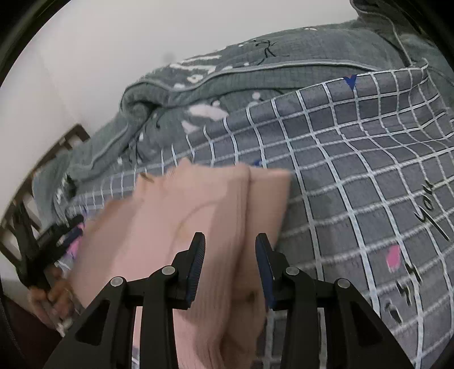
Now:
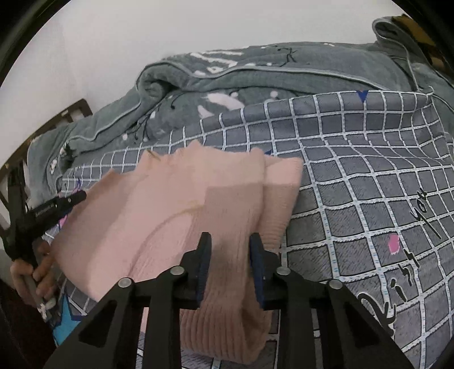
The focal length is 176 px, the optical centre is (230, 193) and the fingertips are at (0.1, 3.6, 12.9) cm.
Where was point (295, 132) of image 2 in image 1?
[283, 134]
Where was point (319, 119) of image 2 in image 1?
[307, 116]
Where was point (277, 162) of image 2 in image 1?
[263, 175]
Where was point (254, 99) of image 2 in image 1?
[237, 104]
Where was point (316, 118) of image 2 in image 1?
[303, 116]
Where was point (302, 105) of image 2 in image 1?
[286, 104]
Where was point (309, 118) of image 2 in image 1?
[296, 117]
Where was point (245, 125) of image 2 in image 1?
[231, 135]
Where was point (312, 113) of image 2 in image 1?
[298, 111]
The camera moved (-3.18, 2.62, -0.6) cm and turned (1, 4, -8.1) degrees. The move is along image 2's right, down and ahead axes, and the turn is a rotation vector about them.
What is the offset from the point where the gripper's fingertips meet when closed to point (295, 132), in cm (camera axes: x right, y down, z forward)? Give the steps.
Match in image 1: (283, 134)
Lens distortion: too large to triangulate
Depth by eye ≈ 26.9 cm
Right of the camera ≈ 10.9 cm
Down from the camera ≈ -10.3 cm
Offset = (right, down, depth) − fingertips = (10.9, -10.3, 26.9) − (0.1, 3.6, 12.9) = (10.8, -13.9, 14.0) cm
Between the fingers? no
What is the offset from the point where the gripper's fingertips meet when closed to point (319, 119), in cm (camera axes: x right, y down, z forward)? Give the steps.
Match in image 1: (307, 116)
Lens distortion: too large to triangulate
Depth by eye ≈ 23.9 cm
Right of the camera ≈ 14.4 cm
Down from the camera ≈ -12.1 cm
Offset = (right, down, depth) − fingertips = (14.4, -12.1, 23.9) − (0.1, 3.6, 12.9) = (14.3, -15.7, 11.0) cm
Between the fingers? no
